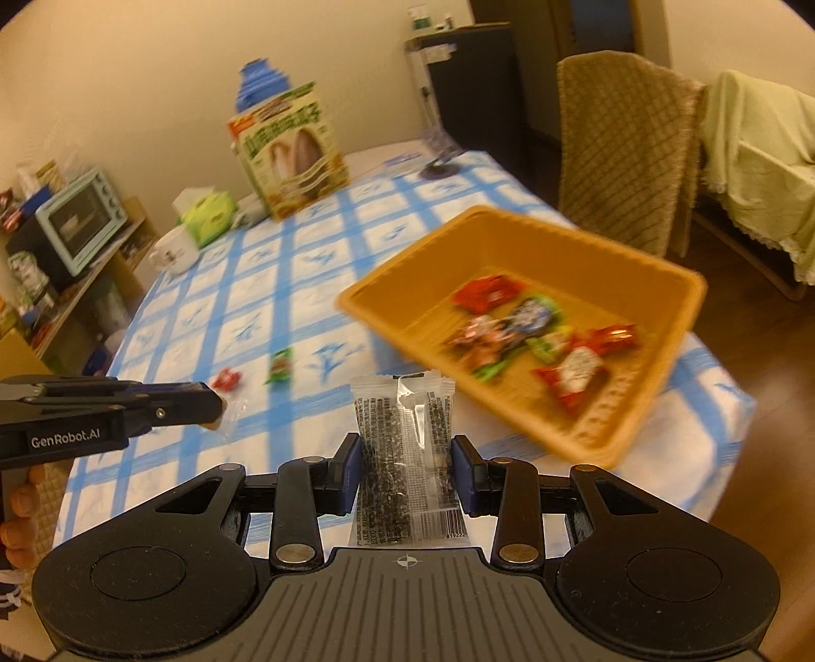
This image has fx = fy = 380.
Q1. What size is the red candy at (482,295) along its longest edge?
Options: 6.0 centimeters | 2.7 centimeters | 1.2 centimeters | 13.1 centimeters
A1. 6.0 centimeters

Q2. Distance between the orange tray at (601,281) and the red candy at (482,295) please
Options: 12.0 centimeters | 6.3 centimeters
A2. 12.0 centimeters

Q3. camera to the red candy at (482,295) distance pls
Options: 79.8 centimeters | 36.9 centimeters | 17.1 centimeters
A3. 36.9 centimeters

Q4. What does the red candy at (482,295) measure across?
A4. 3.3 centimeters

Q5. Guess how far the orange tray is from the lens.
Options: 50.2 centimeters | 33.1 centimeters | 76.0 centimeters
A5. 33.1 centimeters

